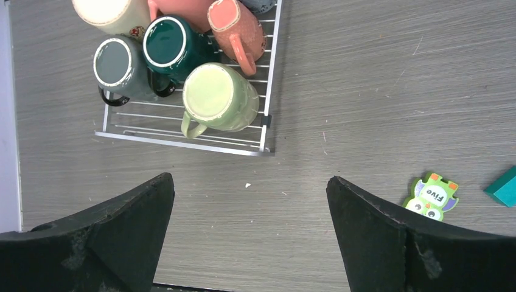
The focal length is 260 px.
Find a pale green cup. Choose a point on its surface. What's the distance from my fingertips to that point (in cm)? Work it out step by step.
Where the fingertips would meet: pixel (249, 181), depth ≈ 14.9 cm
Pale green cup: pixel (221, 100), depth ≈ 32.9 cm
Forward = object depth − fingertip depth = 32.9 − 14.9 = 18.0 cm
Right of the fingertips ≈ -3.9 cm
Down from the fingertips ≈ -7.9 cm
Straight-line distance = √(forward² + right² + down²) = √(18.0² + (-3.9)² + (-7.9)²) = 20.0 cm
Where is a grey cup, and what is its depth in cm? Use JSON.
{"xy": [126, 78], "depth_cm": 37.5}
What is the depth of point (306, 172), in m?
0.430
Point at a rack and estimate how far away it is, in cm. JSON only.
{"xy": [142, 121], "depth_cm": 52.6}
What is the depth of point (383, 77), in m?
0.394
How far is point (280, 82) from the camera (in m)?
0.442
